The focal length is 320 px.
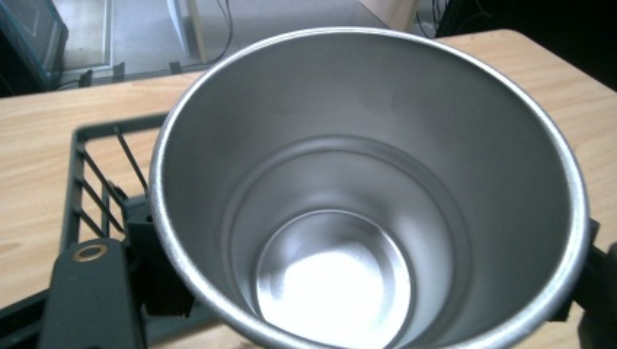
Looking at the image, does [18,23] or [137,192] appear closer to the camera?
[137,192]

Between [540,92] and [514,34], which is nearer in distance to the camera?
[540,92]

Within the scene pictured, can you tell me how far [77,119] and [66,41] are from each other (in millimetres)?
1708

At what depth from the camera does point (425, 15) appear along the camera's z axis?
73.55 inches

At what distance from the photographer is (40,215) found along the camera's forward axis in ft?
0.821

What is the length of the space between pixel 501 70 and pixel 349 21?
157.4 centimetres

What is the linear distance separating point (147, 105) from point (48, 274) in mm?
191

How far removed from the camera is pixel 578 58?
1.009 metres

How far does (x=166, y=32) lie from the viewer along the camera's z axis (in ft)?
5.607

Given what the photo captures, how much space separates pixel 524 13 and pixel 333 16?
3.364ft

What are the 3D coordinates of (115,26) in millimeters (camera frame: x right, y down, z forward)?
(-1054, -809, 1710)

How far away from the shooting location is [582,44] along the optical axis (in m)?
0.985

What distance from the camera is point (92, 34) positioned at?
1650mm

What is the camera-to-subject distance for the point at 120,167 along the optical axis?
28.6 cm

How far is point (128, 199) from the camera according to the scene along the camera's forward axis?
221 mm

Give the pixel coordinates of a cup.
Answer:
(364, 218)

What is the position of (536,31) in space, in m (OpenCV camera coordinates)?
(0.796, -0.503, 1.096)

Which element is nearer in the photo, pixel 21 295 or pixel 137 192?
pixel 21 295
